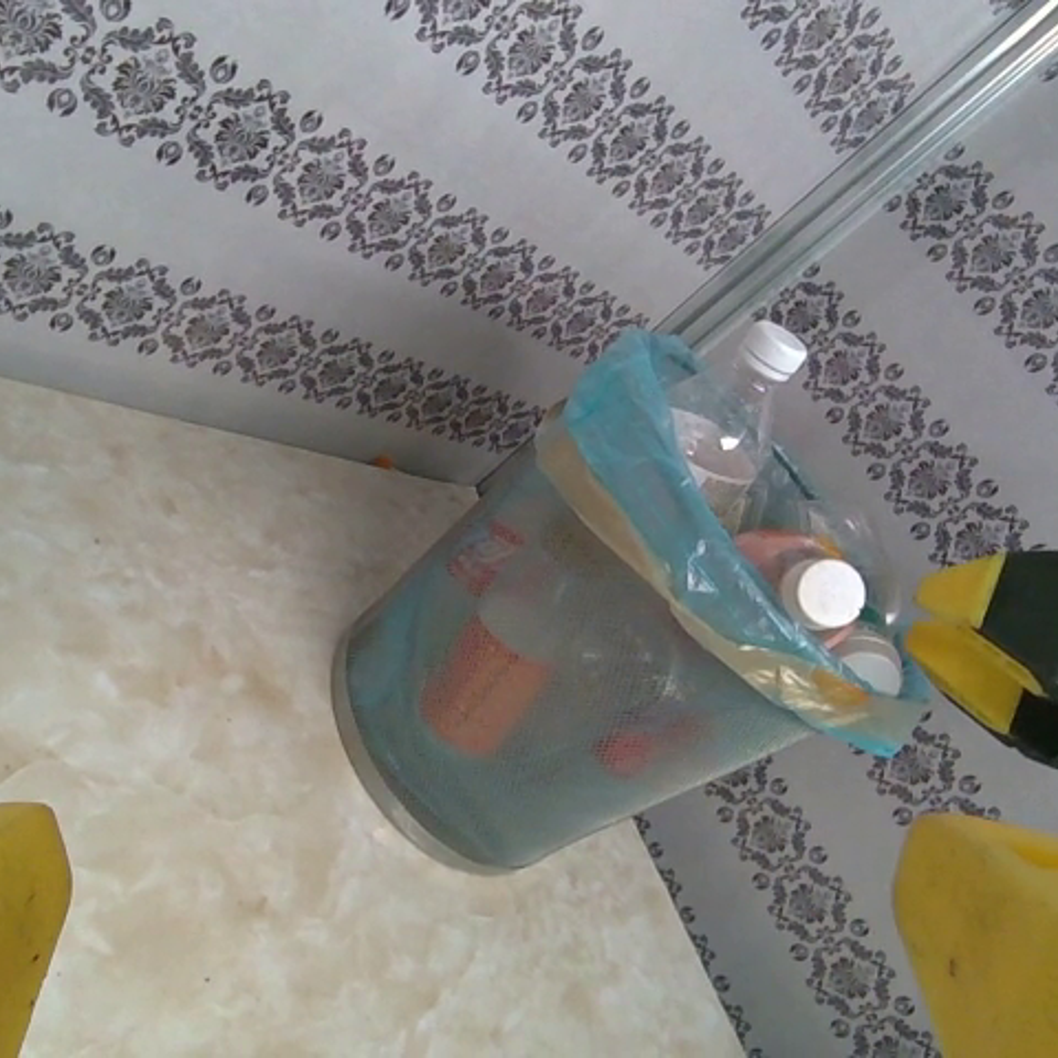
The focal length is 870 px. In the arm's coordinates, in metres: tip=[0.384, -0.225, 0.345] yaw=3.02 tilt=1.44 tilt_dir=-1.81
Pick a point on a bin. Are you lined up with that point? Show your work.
Bin: at (514, 728)
Where the gripper would land, going straight down: below the picture
Offset right in the picture ≈ 0.219 m
Offset up in the picture ≈ 0.282 m
Picture right, in the arm's axes = (cos(yaw), sin(yaw)) = (cos(3.02), sin(3.02)) = (-0.993, 0.121)
Picture up, in the arm's axes = (-sin(yaw), cos(yaw)) = (-0.121, -0.993)
Move = offset right × picture right + offset up × picture up = 0.219 × (-0.993, 0.121) + 0.282 × (-0.121, -0.993) = (-0.252, -0.254) m
New position = tip + move = (0.384, -0.225) + (-0.252, -0.254) = (0.132, -0.479) m
Length of the move = √((-0.252)² + (-0.254)²) = 0.358 m
Lined up (within 0.02 m)? 0.358 ≥ 0.02, so no
